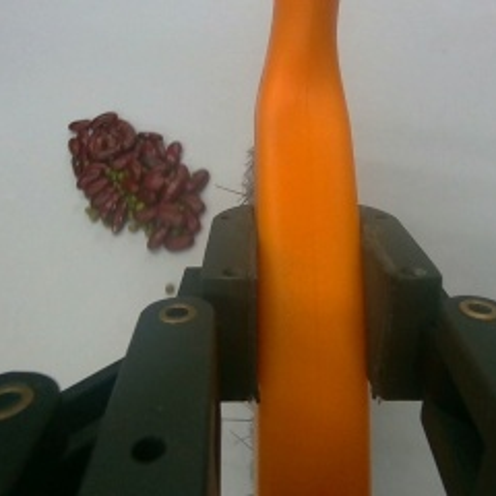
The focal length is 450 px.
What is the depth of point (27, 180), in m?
0.26
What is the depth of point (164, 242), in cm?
22.0
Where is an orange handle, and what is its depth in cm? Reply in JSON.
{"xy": [313, 418], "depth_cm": 8.0}
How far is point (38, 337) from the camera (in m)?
0.21
